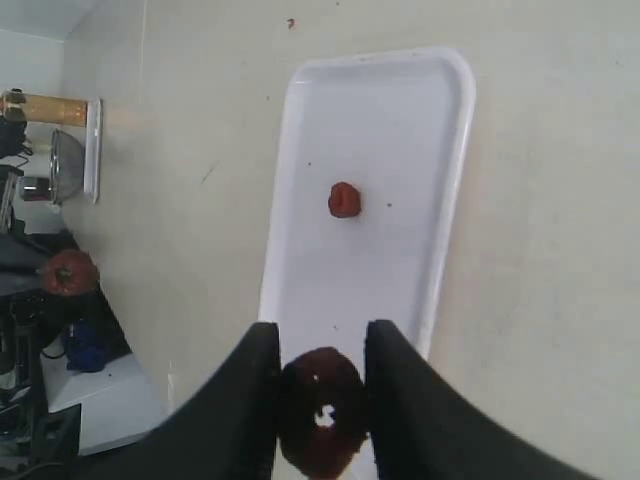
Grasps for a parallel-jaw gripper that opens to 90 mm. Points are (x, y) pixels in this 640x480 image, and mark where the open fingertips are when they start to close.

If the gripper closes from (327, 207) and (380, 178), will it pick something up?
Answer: Yes

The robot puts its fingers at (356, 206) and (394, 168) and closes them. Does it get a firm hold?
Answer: No

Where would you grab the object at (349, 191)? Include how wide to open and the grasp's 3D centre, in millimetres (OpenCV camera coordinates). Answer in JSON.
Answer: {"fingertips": [[339, 227], [374, 194]], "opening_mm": 43, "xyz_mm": [25, -6, 326]}

